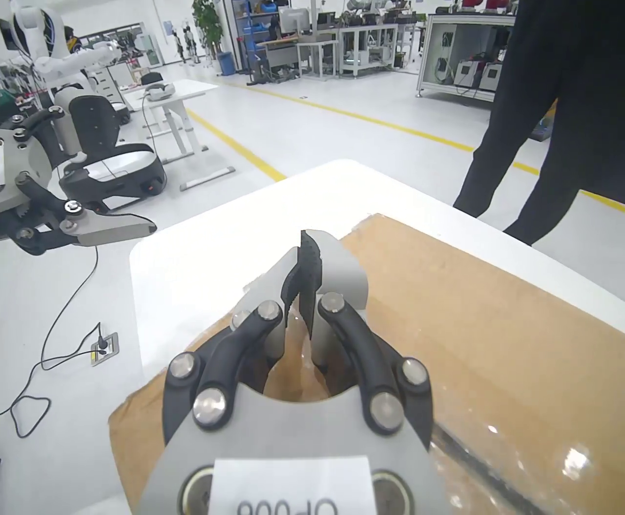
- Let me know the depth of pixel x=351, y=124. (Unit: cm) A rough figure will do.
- 241 centimeters.
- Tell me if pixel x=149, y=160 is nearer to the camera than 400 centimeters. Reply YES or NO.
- YES.
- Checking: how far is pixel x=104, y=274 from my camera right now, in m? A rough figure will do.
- 1.29 meters.
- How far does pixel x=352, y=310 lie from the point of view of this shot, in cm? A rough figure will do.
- 8 centimeters.
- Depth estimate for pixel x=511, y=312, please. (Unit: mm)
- 128 millimeters.
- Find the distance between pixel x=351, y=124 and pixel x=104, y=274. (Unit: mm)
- 2443 millimeters.
